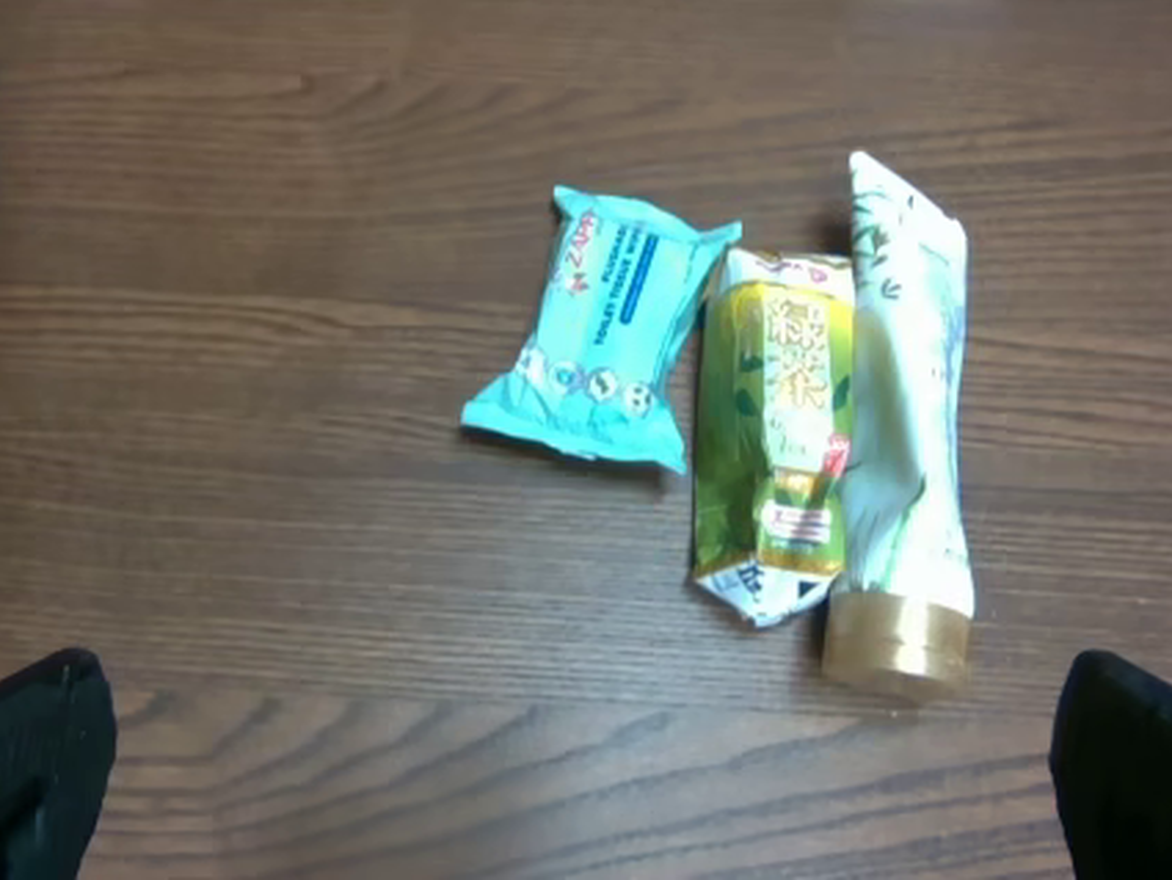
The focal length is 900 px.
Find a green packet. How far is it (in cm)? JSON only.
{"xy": [776, 346], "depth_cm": 32.9}
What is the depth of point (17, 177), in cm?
40.5
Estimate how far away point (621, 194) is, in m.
0.414
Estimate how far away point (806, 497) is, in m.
0.311
